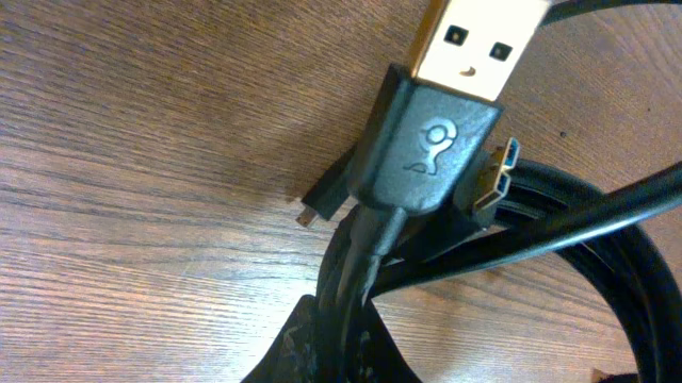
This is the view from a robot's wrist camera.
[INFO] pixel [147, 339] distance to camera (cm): 13.3
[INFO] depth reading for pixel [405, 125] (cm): 6.5
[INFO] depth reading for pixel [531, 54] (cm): 16.4
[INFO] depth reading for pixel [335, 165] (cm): 14.0
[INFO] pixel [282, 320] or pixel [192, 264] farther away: pixel [282, 320]
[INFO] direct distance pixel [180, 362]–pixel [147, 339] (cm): 1.8
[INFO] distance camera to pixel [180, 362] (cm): 14.1
